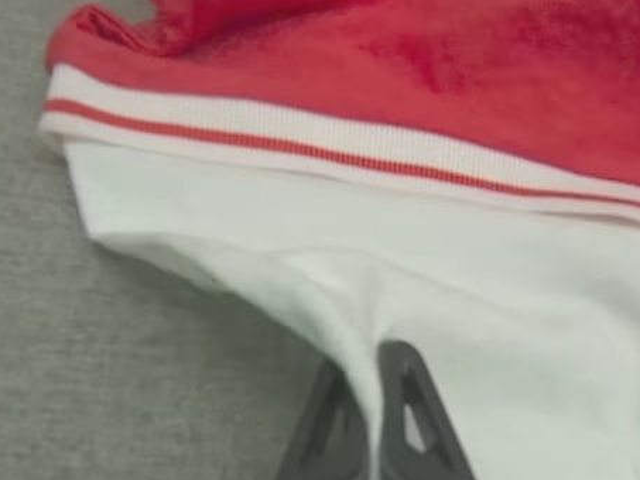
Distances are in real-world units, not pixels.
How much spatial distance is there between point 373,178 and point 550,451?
0.223ft

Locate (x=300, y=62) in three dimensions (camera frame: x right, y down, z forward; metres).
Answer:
(-0.004, -0.042, 0.172)

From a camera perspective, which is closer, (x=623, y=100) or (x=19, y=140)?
(x=19, y=140)

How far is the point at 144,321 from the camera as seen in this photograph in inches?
4.91

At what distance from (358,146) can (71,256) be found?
6.3 centimetres

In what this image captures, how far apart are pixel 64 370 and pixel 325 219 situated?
0.186 ft

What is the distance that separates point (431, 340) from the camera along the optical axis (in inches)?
4.69

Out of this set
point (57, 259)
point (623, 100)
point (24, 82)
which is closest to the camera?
point (57, 259)

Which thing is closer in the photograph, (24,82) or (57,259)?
(57,259)

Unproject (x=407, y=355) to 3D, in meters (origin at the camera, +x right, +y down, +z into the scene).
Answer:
(0.013, 0.017, 0.099)

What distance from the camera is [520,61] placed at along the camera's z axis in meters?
0.18

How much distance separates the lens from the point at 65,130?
0.14 meters

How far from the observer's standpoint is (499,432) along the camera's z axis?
11.8cm

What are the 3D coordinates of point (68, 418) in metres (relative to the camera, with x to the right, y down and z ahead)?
(-0.040, 0.028, 0.111)

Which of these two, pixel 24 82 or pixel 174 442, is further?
pixel 24 82

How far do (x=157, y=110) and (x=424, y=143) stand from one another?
58mm

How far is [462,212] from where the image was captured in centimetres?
14.9

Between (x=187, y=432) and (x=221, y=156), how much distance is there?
59 mm

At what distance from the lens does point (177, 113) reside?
0.487ft

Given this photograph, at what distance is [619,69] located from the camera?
0.18 m

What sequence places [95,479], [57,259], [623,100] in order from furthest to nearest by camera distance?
[623,100], [57,259], [95,479]

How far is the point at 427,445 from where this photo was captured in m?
0.09

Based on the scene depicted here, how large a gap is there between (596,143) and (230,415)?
0.11 m
